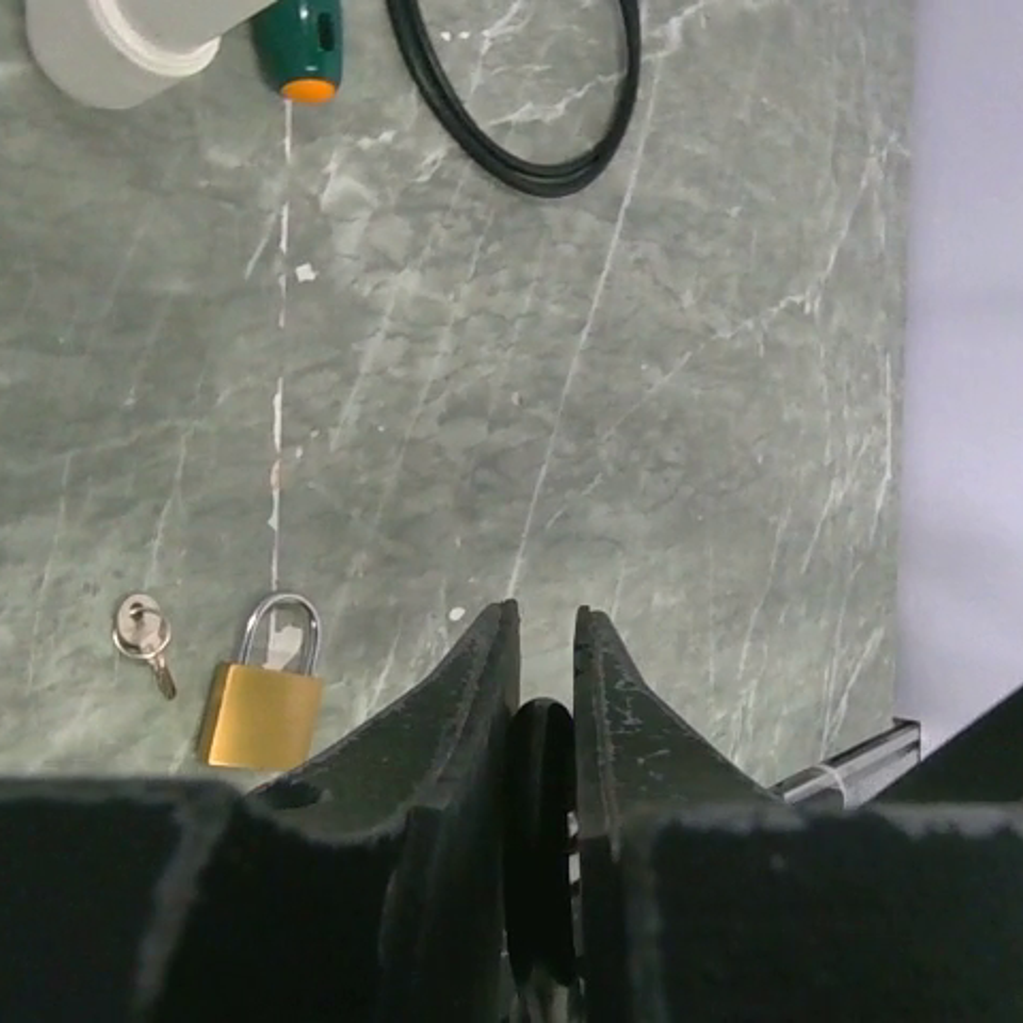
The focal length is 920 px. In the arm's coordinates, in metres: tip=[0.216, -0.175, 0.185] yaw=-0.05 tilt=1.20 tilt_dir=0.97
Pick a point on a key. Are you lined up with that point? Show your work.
Key: pixel (141, 627)
Spot straight below the gripper: (60, 587)
Offset right in the picture ≈ 0.022 m
Offset up in the picture ≈ -0.012 m
Picture right, in the arm's axes = (cos(yaw), sin(yaw)) = (cos(-0.05), sin(-0.05)) = (0.999, -0.050)
Picture up, in the arm's axes = (-sin(yaw), cos(yaw)) = (0.050, 0.999)
Move = offset right × picture right + offset up × picture up = 0.022 × (0.999, -0.050) + (-0.012) × (0.050, 0.999) = (0.021, -0.013) m
Target = tip + move = (0.216, -0.175) + (0.021, -0.013) = (0.237, -0.188) m
Distance to move = √(0.021² + (-0.013)²) = 0.025 m
Lined up (within 0.02 m)? 0.025 ≥ 0.02, so no
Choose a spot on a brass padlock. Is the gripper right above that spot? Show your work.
Brass padlock: pixel (261, 715)
Spot straight below the gripper: (60, 587)
Offset right in the picture ≈ 0.056 m
Offset up in the picture ≈ -0.041 m
Picture right, in the arm's axes = (cos(yaw), sin(yaw)) = (cos(-0.05), sin(-0.05)) = (0.999, -0.050)
Picture up, in the arm's axes = (-sin(yaw), cos(yaw)) = (0.050, 0.999)
Move = offset right × picture right + offset up × picture up = 0.056 × (0.999, -0.050) + (-0.041) × (0.050, 0.999) = (0.054, -0.044) m
Target = tip + move = (0.216, -0.175) + (0.054, -0.044) = (0.270, -0.219) m
Distance to move = √(0.054² + (-0.044)²) = 0.070 m
Lined up (within 0.02 m)? 0.070 ≥ 0.02, so no
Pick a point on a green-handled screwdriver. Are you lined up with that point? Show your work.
Green-handled screwdriver: pixel (299, 43)
Spot straight below the gripper: (60, 587)
Offset right in the picture ≈ 0.051 m
Offset up in the picture ≈ 0.165 m
Picture right, in the arm's axes = (cos(yaw), sin(yaw)) = (cos(-0.05), sin(-0.05)) = (0.999, -0.050)
Picture up, in the arm's axes = (-sin(yaw), cos(yaw)) = (0.050, 0.999)
Move = offset right × picture right + offset up × picture up = 0.051 × (0.999, -0.050) + 0.165 × (0.050, 0.999) = (0.059, 0.162) m
Target = tip + move = (0.216, -0.175) + (0.059, 0.162) = (0.275, -0.013) m
Distance to move = √(0.059² + 0.162²) = 0.172 m
Lined up (within 0.02 m)? 0.172 ≥ 0.02, so no
